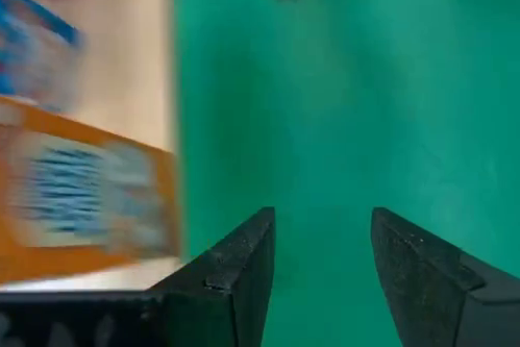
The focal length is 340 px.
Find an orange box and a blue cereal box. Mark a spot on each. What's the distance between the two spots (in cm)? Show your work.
Orange box: at (67, 212), depth: about 15.3 cm
Blue cereal box: at (18, 44), depth: about 22.5 cm
Offset across the image: about 13.1 cm
Depth offset = 22.5 - 15.3 = 7.2 cm
Total distance = sqrt(offset across the image^2 + depth offset^2) = sqrt(13.1^2 + 7.2^2) = 14.9 cm
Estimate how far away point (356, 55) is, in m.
0.38
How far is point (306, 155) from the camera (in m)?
0.37
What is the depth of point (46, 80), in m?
0.24
